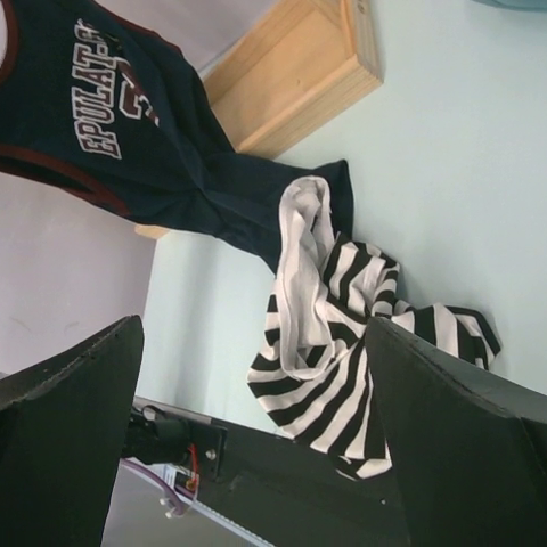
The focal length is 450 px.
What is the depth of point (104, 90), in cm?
66.5
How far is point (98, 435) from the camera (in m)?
0.109
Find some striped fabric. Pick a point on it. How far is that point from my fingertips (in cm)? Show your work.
Where the fingertips would meet: pixel (253, 327), depth ≈ 14.9 cm
Striped fabric: pixel (309, 376), depth ≈ 49.2 cm
Ahead = object depth - fingertip depth = 49.2 - 14.9 = 34.3 cm
Right of the fingertips ≈ 5.9 cm
Down from the fingertips ≈ 9.3 cm
Distance = √(ahead² + right² + down²) = √(34.3² + 5.9² + 9.3²) = 36.0 cm
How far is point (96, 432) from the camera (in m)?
0.107
